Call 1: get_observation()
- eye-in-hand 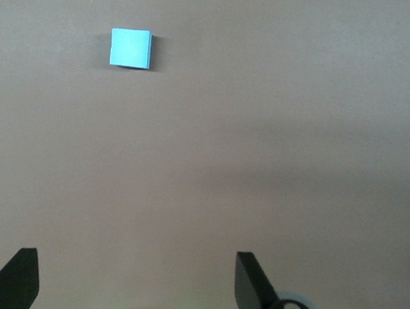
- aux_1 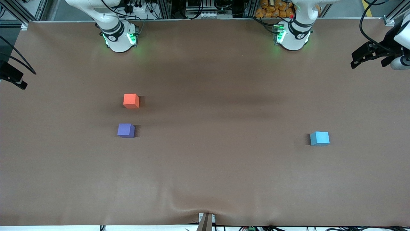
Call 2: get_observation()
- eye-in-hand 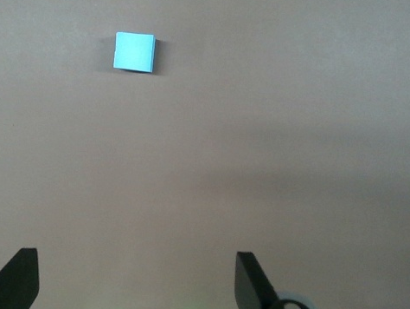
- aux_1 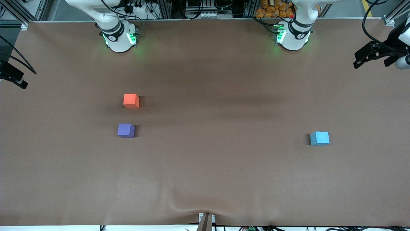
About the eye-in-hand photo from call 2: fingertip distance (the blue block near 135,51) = 437 millimetres
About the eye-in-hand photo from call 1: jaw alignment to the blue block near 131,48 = 33 millimetres to the left, 180 millimetres up
